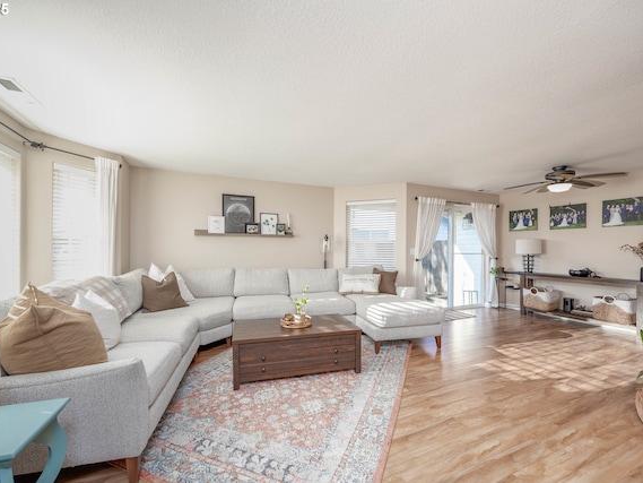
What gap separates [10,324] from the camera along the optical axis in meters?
1.31

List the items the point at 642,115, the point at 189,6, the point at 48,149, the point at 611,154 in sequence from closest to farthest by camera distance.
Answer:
1. the point at 189,6
2. the point at 642,115
3. the point at 48,149
4. the point at 611,154

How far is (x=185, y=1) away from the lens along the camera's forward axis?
1.24 metres

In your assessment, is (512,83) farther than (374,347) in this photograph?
No

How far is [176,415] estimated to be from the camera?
75.1 inches

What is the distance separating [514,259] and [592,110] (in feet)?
13.4

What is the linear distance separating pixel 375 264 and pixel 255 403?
3292mm

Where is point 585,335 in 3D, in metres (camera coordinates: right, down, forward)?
(3.76, 1.33, 3.87)

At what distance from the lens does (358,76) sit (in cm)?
177

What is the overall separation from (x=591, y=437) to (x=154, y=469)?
267 cm

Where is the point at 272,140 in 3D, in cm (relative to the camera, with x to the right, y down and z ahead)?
(-52, -108, 288)

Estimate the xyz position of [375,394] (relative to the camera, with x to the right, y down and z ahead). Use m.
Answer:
(0.45, 1.26, 2.22)

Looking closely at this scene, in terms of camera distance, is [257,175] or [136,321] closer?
[136,321]

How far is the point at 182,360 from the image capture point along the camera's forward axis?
2249 mm

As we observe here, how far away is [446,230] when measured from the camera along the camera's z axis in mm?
5400

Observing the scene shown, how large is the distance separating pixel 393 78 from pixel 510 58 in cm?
66

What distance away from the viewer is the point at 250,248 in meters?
4.49

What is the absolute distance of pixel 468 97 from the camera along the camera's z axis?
2022mm

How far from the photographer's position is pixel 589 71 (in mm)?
1717

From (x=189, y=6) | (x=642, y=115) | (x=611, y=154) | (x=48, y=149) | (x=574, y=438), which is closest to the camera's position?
(x=189, y=6)

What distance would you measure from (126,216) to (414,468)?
420cm

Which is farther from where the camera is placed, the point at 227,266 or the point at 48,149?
the point at 227,266

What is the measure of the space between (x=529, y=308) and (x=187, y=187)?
628 cm
